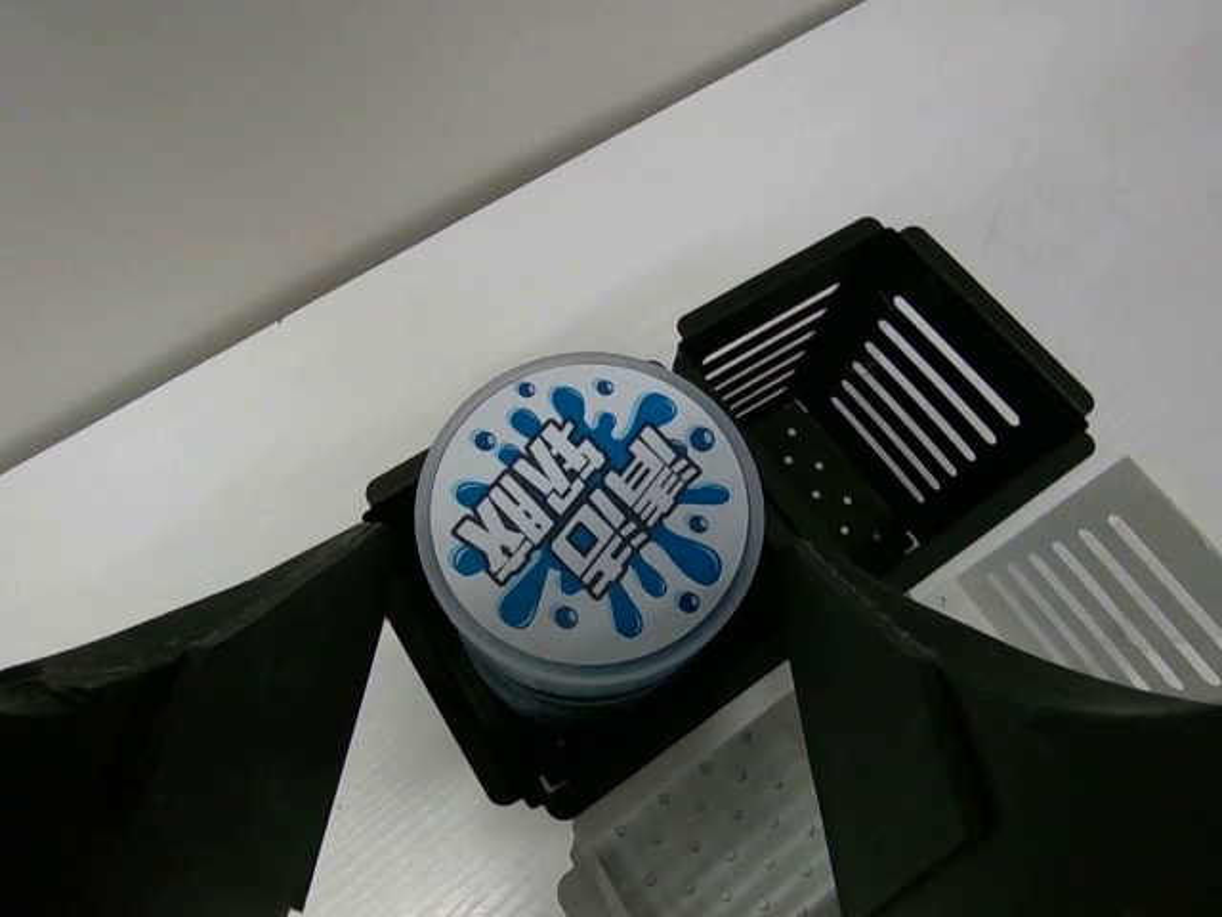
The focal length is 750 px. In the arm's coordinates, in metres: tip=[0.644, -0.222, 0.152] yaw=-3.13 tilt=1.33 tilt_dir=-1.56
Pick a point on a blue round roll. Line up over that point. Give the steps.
Blue round roll: at (589, 526)
Spot straight below the gripper: (580, 549)
Offset right in the image ≈ 0.001 m
Offset up in the image ≈ 0.000 m
Image right, in the arm's axes = (cos(yaw), sin(yaw)) = (cos(-3.13), sin(-3.13)) = (-1.000, -0.012)
Image up, in the arm's axes = (-sin(yaw), cos(yaw)) = (0.012, -1.000)
Move = offset right × image right + offset up × image up = 0.001 × (-1.000, -0.012) + 0.000 × (0.012, -1.000) = (-0.001, 0.000) m
New position = tip + move = (0.644, -0.222) + (-0.001, 0.000) = (0.643, -0.222) m
Distance to move = √((-0.001)² + 0.000²) = 0.001 m
Already lined up (within 0.02 m)? 0.001 < 0.02, so yes
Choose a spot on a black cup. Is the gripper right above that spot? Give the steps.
Black cup: at (478, 755)
Spot straight below the gripper: (580, 549)
Offset right in the image ≈ -0.020 m
Offset up in the image ≈ -0.037 m
Image right, in the arm's axes = (cos(yaw), sin(yaw)) = (cos(-3.13), sin(-3.13)) = (-1.000, -0.012)
Image up, in the arm's axes = (-sin(yaw), cos(yaw)) = (0.012, -1.000)
Move = offset right × image right + offset up × image up = -0.020 × (-1.000, -0.012) + (-0.037) × (0.012, -1.000) = (0.020, 0.037) m
New position = tip + move = (0.644, -0.222) + (0.020, 0.037) = (0.664, -0.185) m
Distance to move = √(0.020² + 0.037²) = 0.042 m
Lined up (within 0.02 m)? 0.042 ≥ 0.02, so no
